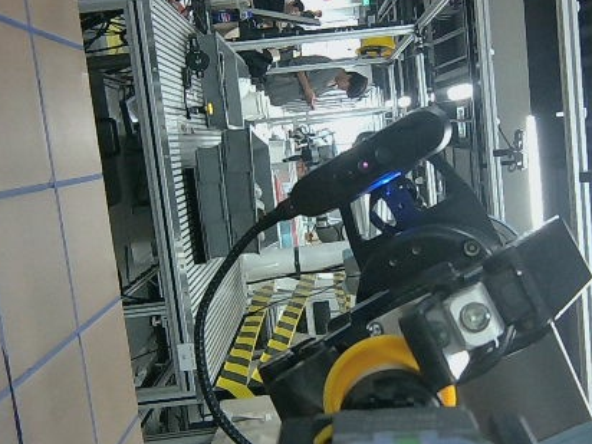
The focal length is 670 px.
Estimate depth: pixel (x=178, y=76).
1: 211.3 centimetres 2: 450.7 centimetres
1: 211.3 centimetres
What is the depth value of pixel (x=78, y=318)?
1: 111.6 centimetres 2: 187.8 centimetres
1: 111.6 centimetres
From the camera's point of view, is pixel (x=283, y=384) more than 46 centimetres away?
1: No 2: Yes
1: No
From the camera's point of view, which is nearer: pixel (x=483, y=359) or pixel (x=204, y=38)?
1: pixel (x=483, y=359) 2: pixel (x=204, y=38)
1: pixel (x=483, y=359)
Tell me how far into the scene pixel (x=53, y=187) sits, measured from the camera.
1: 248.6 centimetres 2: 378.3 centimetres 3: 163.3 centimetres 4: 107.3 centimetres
4: 107.3 centimetres
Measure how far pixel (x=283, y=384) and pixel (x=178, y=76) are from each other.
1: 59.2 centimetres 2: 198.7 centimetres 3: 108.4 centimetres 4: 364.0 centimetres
2: 198.7 centimetres
